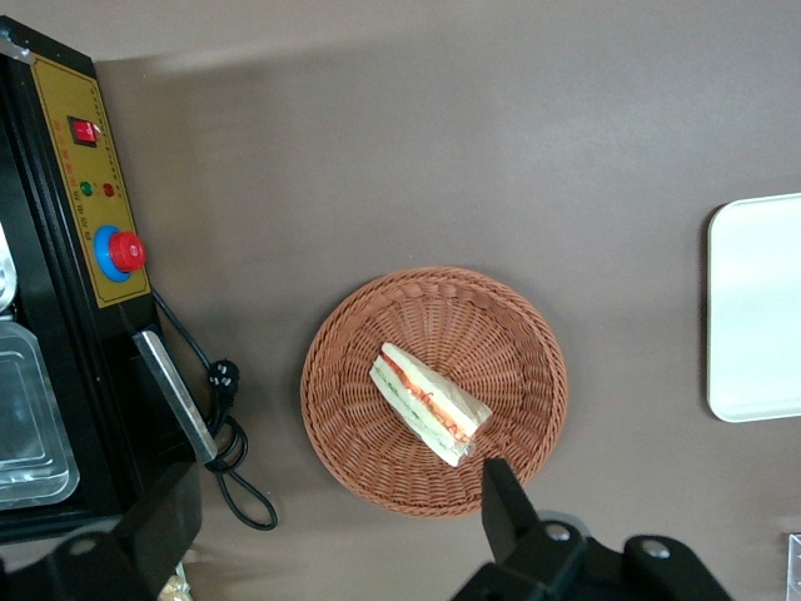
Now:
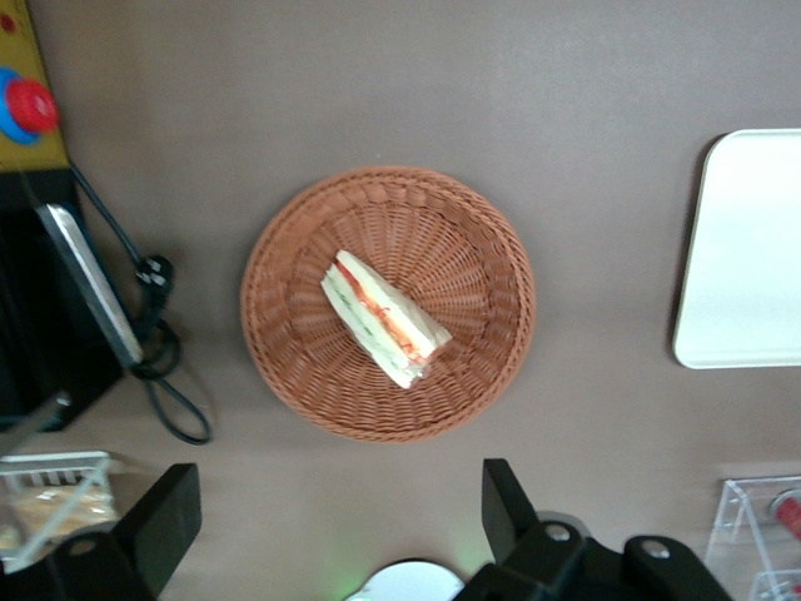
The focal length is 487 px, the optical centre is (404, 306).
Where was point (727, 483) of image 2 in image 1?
[792, 538]
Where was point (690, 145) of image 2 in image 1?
[691, 218]
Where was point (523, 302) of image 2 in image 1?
[555, 375]
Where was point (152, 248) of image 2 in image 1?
[220, 354]
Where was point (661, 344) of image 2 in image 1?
[696, 402]
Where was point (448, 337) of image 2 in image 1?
[489, 413]
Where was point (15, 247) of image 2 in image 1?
[116, 369]
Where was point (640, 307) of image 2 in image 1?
[669, 368]
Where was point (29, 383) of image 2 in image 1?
[127, 486]
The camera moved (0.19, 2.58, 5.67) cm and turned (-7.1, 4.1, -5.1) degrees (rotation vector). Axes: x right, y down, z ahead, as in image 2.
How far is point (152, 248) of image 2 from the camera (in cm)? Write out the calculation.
Match in image 1: (220, 354)
Lens distortion: small
Corrected for the turn = (220, 354) rotated by (7.1, -4.1, 5.1) degrees = (179, 276)
Shift in y = 276 - 248 = 28 px
Pixels from centre = 276 - 306 = -30 px
Depth = (focal length * move down - pixels from centre * move ahead) / shift = (487 * 2.58 - (-30) * 5.67) / 28 = (1256.46 - (-170.1)) / 28 = 1426.56 / 28 = 50.9 cm
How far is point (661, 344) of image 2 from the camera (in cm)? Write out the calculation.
Match in image 1: (696, 402)
Lens distortion: small
Corrected for the turn = (696, 402) rotated by (7.1, -4.1, 5.1) degrees = (639, 361)
Shift in x = 639 - 661 = -22 px
Pixels from centre = 639 - 404 = 235 px
Depth = (focal length * move right - pixels from centre * move ahead) / shift = (487 * 0.19 - 235 * 5.67) / (-22) = (92.53 - 1332.45) / (-22) = -1239.92 / (-22) = 56.4 cm
